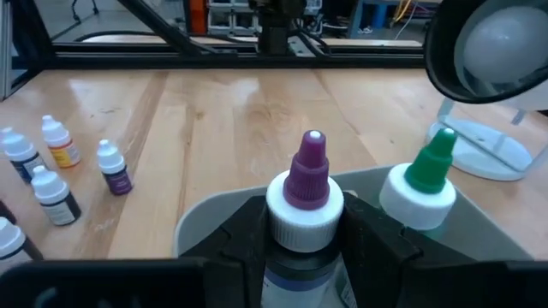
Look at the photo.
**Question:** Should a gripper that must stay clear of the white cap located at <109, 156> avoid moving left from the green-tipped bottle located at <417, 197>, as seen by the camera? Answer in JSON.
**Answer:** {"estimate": "yes"}

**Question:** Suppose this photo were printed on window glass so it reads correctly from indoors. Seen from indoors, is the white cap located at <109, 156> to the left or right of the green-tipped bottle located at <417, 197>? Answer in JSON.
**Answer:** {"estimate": "left"}

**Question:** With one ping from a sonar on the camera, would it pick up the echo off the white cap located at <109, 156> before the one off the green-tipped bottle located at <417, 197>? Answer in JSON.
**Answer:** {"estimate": "no"}

